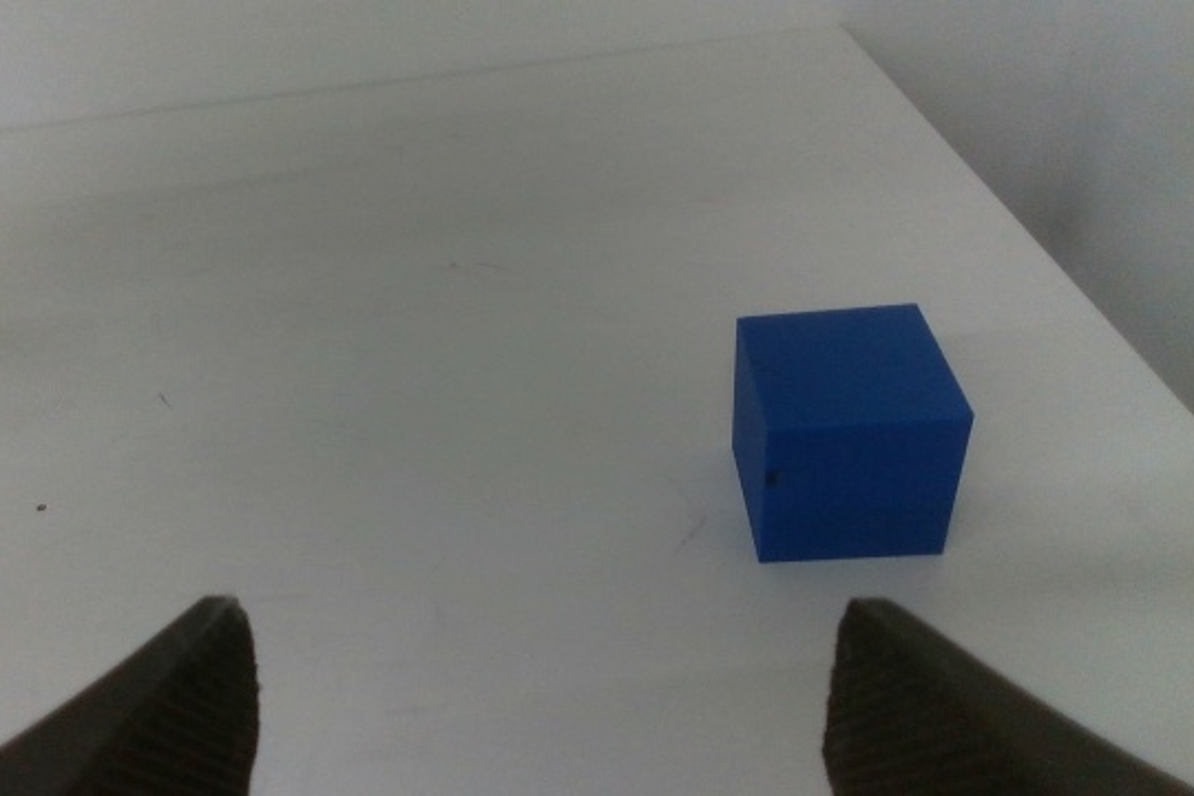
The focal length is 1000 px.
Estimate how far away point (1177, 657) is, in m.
0.249
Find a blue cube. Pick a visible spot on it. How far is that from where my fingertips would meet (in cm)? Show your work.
Where the fingertips would meet: at (547, 662), depth ≈ 11.9 cm
Blue cube: at (852, 416), depth ≈ 25.7 cm
Ahead = object depth − fingertip depth = 25.7 − 11.9 = 13.8 cm
Right of the fingertips ≈ 8.6 cm
Down from the fingertips ≈ -2.6 cm
Distance = √(ahead² + right² + down²) = √(13.8² + 8.6² + (-2.6)²) = 16.5 cm
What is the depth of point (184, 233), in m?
0.490
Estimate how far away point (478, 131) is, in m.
0.542
